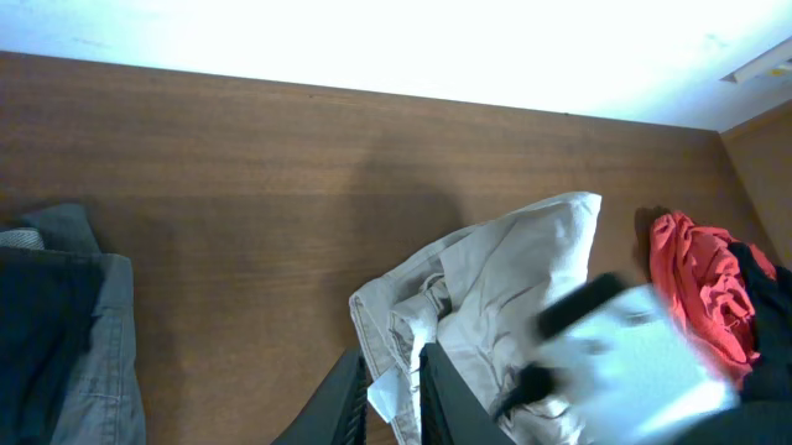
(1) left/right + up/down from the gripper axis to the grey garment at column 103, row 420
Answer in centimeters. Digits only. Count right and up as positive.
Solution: -19.8, -16.6
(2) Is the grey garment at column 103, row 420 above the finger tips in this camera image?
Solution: no
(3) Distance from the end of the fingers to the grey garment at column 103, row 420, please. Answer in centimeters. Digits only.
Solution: 28.1
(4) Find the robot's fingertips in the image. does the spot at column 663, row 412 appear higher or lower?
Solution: lower
